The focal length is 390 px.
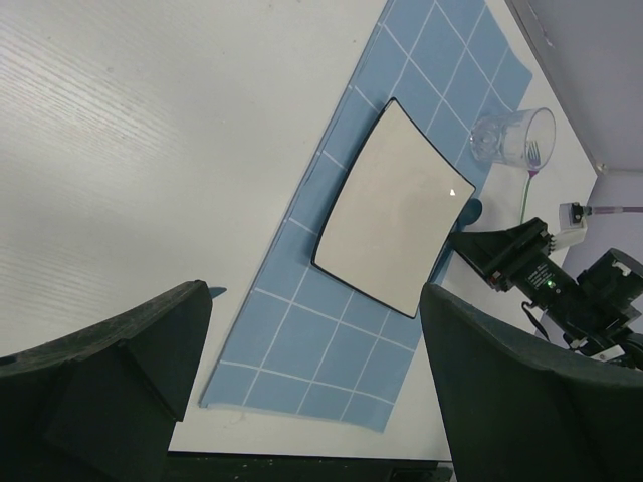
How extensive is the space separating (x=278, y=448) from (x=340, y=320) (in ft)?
0.57

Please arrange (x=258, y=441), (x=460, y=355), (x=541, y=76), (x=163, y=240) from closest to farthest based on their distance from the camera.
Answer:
(x=460, y=355)
(x=163, y=240)
(x=258, y=441)
(x=541, y=76)

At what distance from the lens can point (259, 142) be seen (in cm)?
38.2

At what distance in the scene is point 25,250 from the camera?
11.35 inches

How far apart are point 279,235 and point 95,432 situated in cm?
34.4

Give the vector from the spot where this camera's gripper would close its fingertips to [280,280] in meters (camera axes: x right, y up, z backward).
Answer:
(-0.045, -0.023, -0.280)

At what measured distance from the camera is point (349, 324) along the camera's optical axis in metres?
0.51

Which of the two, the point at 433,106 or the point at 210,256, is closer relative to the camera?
the point at 210,256

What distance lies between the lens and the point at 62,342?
8.5cm

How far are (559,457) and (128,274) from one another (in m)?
0.34

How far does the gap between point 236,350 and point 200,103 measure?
0.809 ft

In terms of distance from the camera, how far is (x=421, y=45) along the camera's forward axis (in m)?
0.48

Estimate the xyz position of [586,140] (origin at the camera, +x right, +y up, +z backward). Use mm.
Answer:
(563, 226, -840)

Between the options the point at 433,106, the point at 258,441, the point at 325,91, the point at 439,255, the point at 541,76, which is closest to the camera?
the point at 325,91

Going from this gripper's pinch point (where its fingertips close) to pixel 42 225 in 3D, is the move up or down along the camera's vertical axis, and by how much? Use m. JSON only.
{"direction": "up", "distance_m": 0.031}

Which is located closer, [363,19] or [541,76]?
[363,19]

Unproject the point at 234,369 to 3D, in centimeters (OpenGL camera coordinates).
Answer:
(-9.7, -13.3, -41.8)

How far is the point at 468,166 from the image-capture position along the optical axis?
1.935 ft

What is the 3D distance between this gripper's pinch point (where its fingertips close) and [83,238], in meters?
0.25

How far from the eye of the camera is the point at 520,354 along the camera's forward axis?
0.263ft

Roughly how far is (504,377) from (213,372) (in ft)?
1.23

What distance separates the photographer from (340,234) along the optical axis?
451 millimetres

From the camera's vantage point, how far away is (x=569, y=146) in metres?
0.78

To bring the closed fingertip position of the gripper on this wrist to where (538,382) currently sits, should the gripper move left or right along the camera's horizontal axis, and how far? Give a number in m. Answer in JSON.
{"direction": "right", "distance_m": 0.040}

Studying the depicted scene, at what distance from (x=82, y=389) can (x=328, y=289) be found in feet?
1.33

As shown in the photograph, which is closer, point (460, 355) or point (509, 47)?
point (460, 355)

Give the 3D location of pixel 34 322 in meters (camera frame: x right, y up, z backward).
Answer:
(-0.226, -0.061, -0.302)
